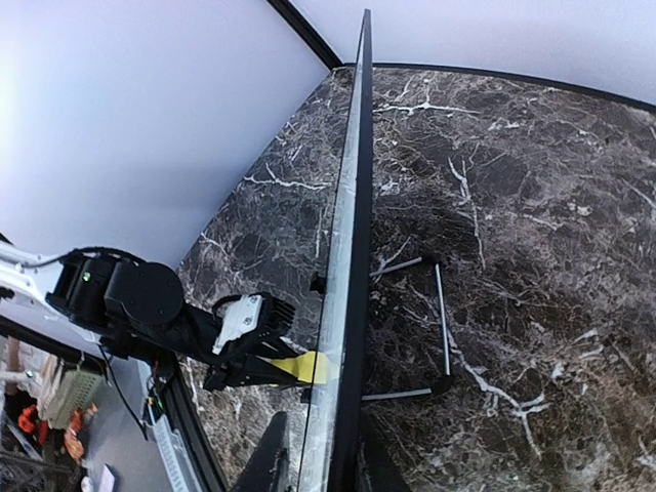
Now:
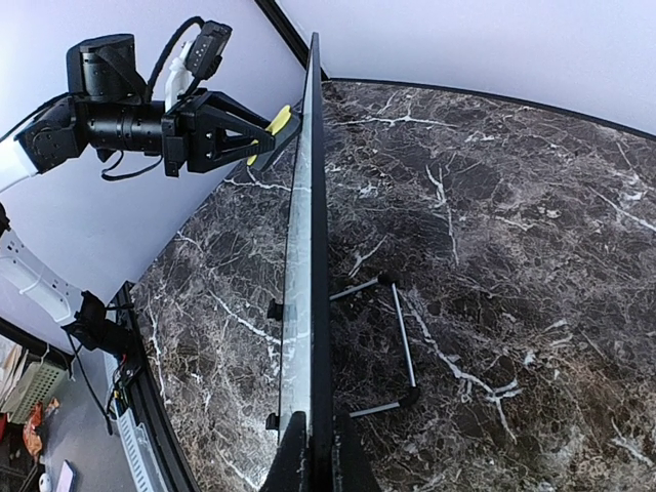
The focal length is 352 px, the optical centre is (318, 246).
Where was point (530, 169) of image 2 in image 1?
[558, 160]
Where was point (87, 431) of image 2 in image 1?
[125, 436]
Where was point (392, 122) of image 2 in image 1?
[410, 110]
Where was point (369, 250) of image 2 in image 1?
[393, 253]
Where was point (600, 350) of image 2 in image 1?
[630, 363]
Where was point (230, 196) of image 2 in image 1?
[250, 195]
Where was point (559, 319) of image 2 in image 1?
[589, 329]
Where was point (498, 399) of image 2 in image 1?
[524, 414]
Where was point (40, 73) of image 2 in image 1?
[45, 91]
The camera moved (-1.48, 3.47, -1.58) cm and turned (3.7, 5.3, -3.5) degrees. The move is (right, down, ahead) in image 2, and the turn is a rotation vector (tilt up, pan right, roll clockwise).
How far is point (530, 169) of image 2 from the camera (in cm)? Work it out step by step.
Same point in image 1: (558, 160)
Lens distortion: too large to triangulate
Estimated depth ≈ 37.3 cm
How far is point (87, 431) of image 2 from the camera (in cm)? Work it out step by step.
Same point in image 1: (125, 436)
Lens distortion: too large to triangulate
Estimated depth ≈ 54.7 cm
